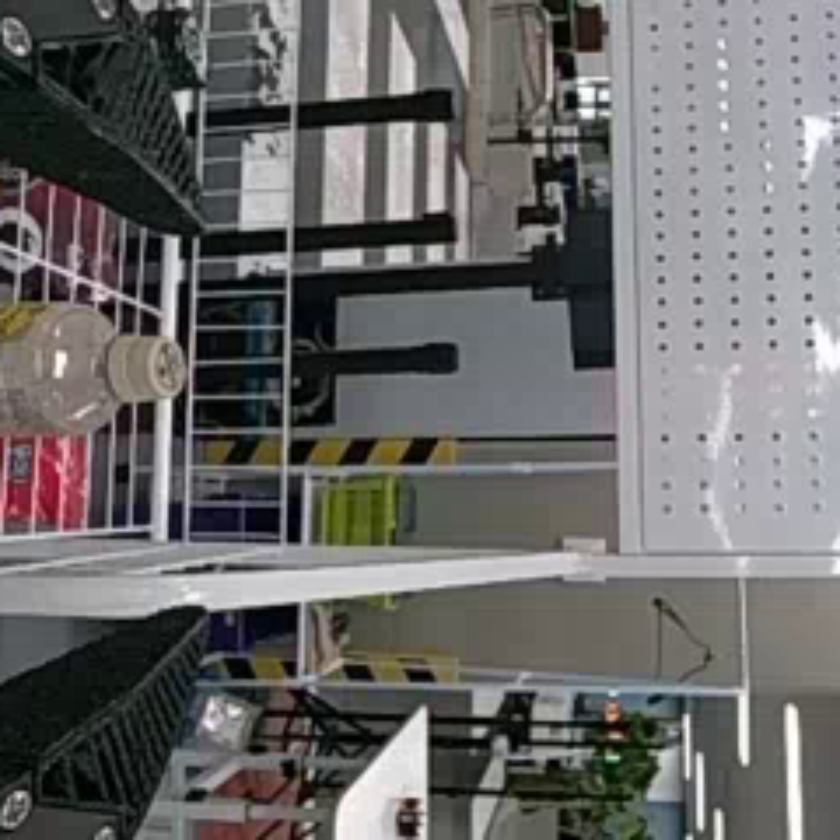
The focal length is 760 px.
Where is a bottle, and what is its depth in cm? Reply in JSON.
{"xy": [22, 369], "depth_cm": 33.0}
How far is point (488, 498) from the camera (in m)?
2.216
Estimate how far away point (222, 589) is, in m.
0.319
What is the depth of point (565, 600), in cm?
213.4
